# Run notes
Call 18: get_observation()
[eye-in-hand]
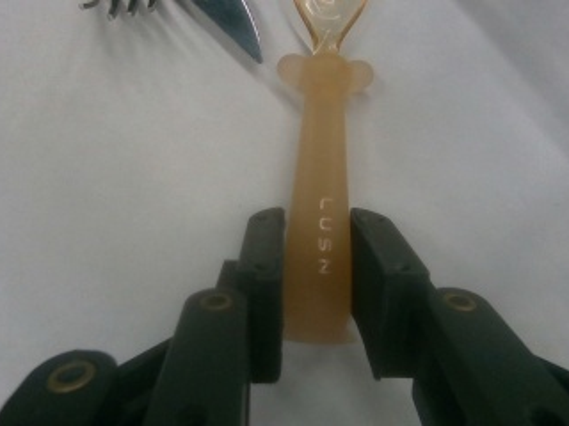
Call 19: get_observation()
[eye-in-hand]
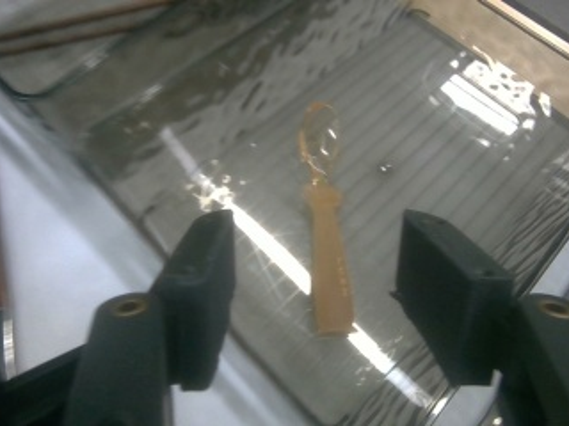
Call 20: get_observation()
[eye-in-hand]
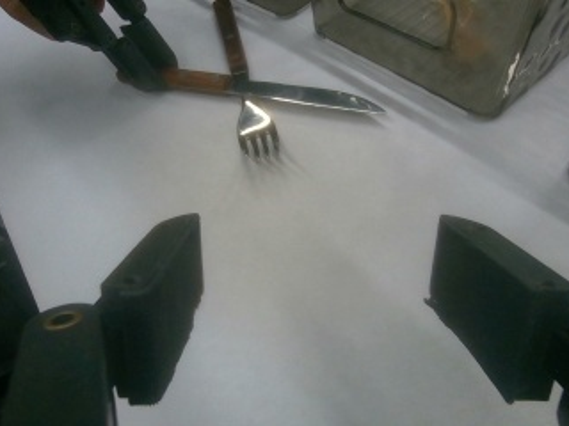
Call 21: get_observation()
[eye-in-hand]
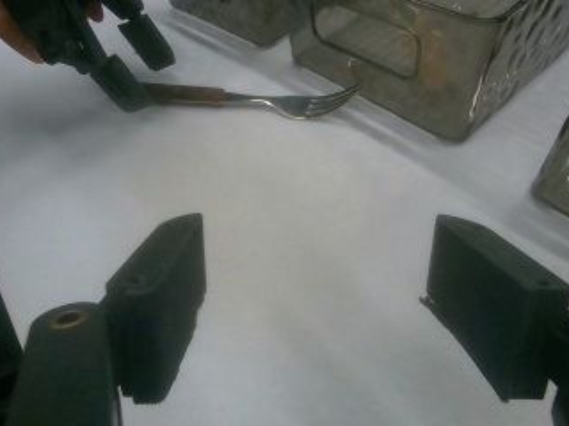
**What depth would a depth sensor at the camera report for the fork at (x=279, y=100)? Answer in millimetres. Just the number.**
274

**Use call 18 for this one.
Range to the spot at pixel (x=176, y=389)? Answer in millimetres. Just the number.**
50

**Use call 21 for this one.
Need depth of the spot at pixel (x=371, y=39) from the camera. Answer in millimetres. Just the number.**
225

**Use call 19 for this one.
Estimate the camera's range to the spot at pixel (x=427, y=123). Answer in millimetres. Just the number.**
247

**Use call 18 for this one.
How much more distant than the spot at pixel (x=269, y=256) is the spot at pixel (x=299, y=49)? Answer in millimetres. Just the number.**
43

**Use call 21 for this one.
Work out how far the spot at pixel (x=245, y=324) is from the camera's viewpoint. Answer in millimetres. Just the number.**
182

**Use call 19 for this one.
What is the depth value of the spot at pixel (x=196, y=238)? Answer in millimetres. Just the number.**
89

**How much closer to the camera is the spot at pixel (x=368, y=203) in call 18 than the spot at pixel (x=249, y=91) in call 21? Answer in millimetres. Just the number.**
176

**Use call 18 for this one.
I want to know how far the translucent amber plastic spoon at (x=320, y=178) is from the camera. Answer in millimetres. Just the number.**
89

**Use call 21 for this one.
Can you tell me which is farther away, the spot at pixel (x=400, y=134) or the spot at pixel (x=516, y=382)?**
spot at pixel (x=400, y=134)

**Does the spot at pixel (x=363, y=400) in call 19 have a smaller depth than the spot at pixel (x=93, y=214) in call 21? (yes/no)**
Yes.

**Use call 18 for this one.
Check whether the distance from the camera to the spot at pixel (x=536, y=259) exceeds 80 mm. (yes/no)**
Yes.

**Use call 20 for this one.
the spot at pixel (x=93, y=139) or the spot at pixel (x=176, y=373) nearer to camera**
spot at pixel (x=176, y=373)

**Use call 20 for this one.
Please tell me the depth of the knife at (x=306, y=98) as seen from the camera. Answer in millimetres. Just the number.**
248

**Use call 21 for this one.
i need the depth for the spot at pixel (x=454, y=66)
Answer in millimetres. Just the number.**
193

